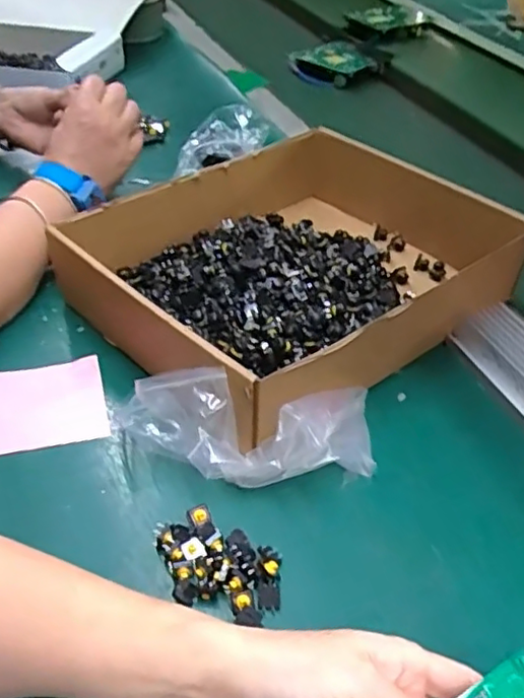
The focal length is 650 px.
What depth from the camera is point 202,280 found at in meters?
0.51

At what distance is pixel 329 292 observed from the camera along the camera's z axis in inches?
19.73

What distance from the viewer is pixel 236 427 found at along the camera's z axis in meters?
0.39

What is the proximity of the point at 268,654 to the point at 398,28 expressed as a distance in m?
1.14

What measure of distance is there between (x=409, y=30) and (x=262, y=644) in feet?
3.74

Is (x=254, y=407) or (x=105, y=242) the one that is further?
(x=105, y=242)

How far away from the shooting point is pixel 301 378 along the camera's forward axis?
39.5cm

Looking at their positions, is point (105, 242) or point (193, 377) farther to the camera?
point (105, 242)

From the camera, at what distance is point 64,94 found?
64.5 centimetres

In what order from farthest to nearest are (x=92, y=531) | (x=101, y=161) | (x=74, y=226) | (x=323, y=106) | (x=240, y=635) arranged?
(x=323, y=106)
(x=101, y=161)
(x=74, y=226)
(x=92, y=531)
(x=240, y=635)

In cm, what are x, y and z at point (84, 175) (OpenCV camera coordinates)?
(-15.2, -14.6, 57.7)

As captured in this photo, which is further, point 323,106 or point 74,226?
point 323,106

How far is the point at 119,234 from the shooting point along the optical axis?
21.89 inches

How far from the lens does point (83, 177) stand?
22.64 inches

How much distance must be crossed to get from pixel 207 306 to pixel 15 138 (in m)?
0.35

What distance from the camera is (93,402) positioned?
44.6 cm

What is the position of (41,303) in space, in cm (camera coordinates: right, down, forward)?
(-17.9, -3.5, 53.3)

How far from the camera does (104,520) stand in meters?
0.38

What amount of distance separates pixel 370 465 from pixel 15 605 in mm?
225

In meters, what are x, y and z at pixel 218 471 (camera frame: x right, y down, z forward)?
(-0.026, 0.074, 0.386)

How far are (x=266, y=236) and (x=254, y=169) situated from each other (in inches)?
4.17

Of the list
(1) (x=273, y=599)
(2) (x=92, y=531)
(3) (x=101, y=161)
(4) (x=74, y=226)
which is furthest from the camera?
(3) (x=101, y=161)

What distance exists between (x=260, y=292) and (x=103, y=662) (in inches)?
11.21
